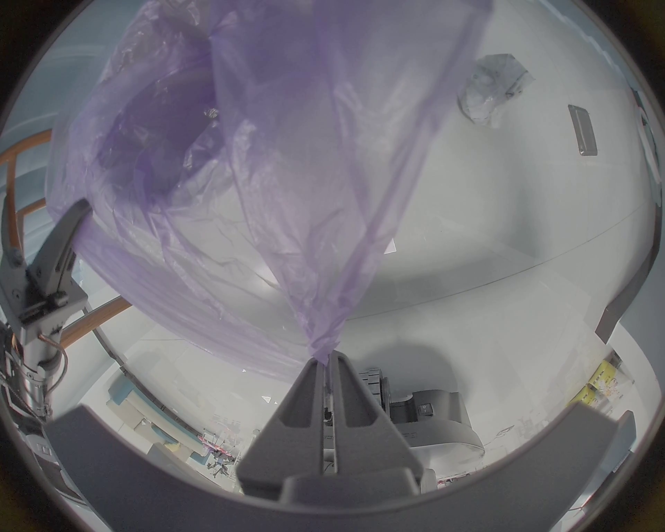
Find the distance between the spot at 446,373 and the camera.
Approximately 0.376 m.
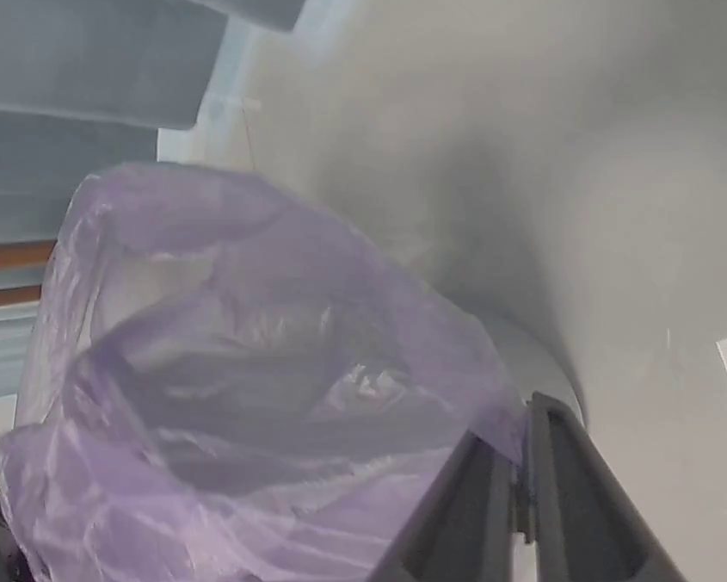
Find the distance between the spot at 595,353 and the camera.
Approximately 0.264 m.
